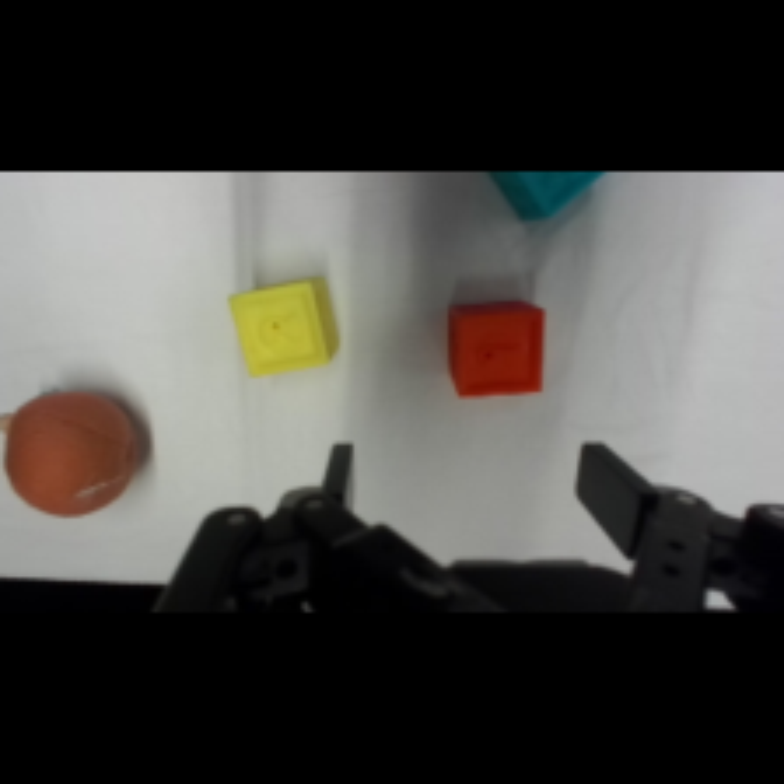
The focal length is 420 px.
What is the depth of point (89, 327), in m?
0.336
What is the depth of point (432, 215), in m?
0.303
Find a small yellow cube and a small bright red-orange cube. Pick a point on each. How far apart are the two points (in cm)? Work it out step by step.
Small yellow cube: pixel (285, 327), depth ≈ 28.1 cm
Small bright red-orange cube: pixel (498, 348), depth ≈ 28.0 cm
Difference across the image ≈ 14.2 cm
Depth difference = 28.1 - 28.0 = 0.1 cm
Straight-line distance = √(difference across the image² + depth difference²) = √(14.2² + 0.1²) = 14.2 cm
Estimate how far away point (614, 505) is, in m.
0.128
